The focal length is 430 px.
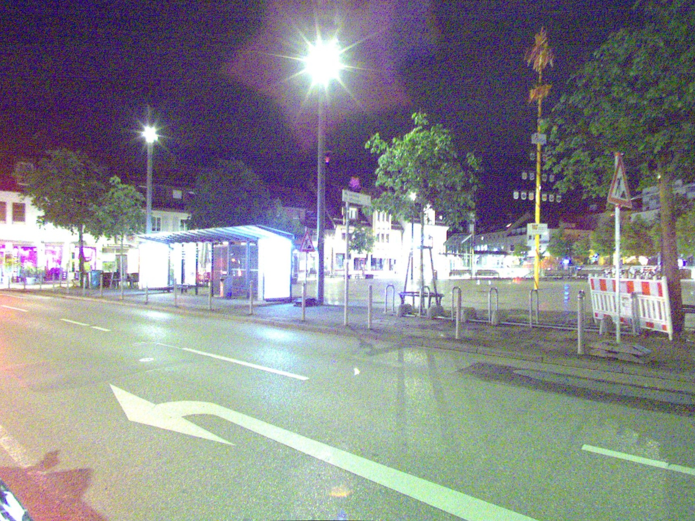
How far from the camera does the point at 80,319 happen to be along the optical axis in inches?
436

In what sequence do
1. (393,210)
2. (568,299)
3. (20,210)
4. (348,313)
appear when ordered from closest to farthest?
(393,210), (348,313), (568,299), (20,210)

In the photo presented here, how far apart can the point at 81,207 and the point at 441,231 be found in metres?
50.0

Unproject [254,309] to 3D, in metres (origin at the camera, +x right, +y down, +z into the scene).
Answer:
(-2.62, 1.34, 12.06)

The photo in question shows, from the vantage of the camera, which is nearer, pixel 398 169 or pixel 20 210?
pixel 398 169

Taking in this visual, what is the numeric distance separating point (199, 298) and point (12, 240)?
24.5 meters

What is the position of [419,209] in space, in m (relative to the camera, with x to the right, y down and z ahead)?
(1.97, -1.36, 12.00)

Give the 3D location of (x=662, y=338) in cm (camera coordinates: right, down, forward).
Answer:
(553, 134, 791)

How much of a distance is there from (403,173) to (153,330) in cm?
764

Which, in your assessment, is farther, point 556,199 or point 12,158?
point 12,158

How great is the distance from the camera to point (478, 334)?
28.3ft

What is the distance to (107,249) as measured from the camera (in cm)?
3680

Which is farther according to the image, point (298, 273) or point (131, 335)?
point (298, 273)

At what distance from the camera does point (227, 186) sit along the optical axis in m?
32.8

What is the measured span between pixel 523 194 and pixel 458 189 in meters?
13.3

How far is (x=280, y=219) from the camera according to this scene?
3077 centimetres

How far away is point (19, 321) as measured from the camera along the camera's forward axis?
35.7 feet

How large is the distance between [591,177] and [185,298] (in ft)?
49.6

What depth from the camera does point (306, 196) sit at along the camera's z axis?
55273 mm

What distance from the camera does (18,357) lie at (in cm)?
661

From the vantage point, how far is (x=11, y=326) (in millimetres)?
9922

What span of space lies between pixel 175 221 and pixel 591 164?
125 ft

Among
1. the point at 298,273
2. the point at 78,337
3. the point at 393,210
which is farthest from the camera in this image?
the point at 298,273
